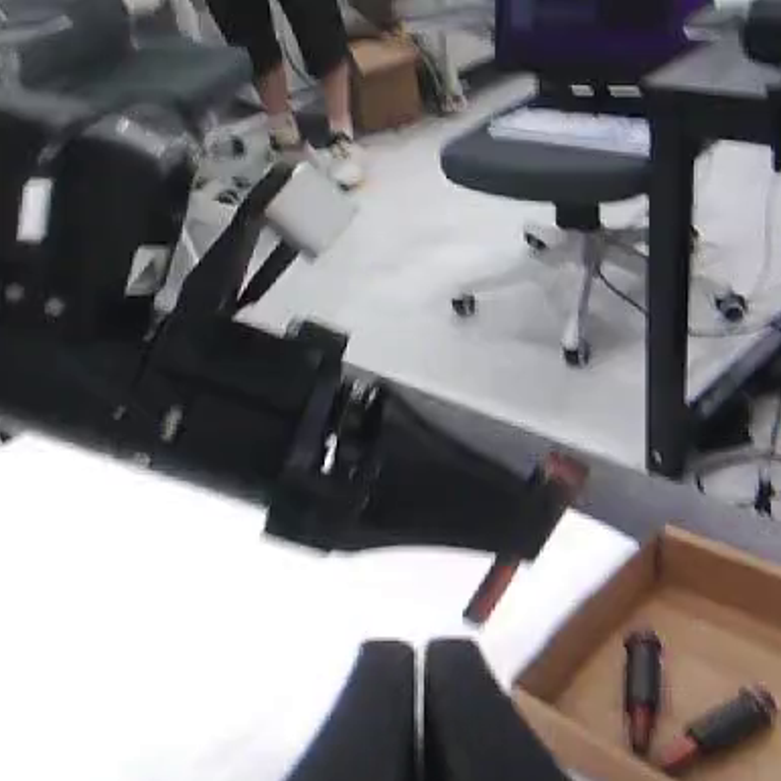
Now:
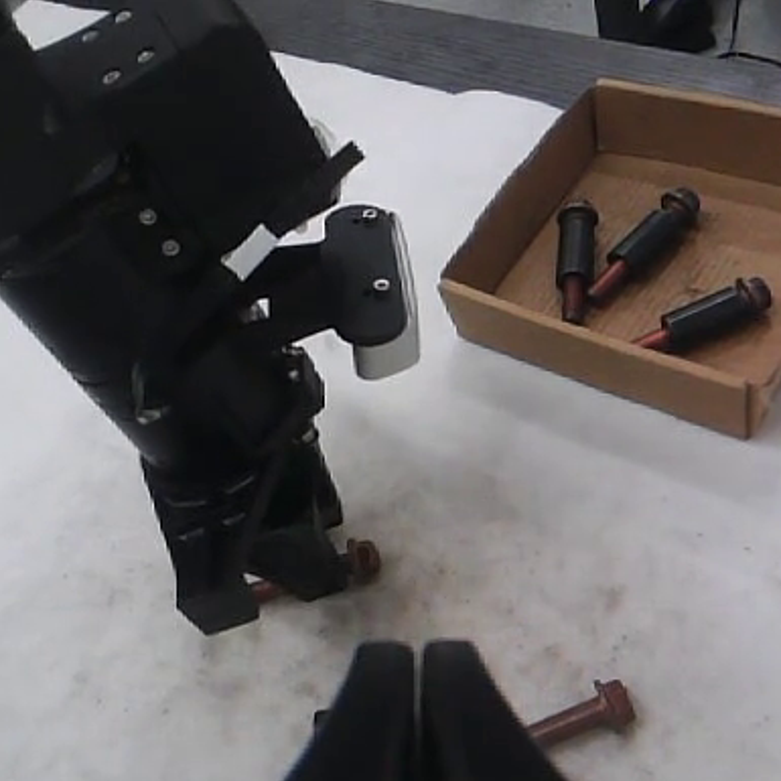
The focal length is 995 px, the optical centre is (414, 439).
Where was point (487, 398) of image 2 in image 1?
out of view
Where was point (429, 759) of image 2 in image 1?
on the gripper
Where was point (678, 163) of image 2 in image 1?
[731, 607]
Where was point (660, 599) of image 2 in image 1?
out of view
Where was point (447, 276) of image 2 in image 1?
[521, 685]
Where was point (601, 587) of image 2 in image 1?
out of view
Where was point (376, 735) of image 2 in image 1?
on the gripper
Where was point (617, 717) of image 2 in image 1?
out of view
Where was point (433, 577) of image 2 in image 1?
out of view
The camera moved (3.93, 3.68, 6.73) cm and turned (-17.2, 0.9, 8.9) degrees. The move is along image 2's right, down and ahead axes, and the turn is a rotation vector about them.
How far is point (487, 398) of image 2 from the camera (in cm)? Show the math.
Match in image 1: out of view, so can't triangulate
Depth by eye ≈ 47.0 cm
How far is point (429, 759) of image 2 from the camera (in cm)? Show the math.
Match in image 1: it moves with the camera, so can't triangulate
Depth by eye ≈ 9.9 cm
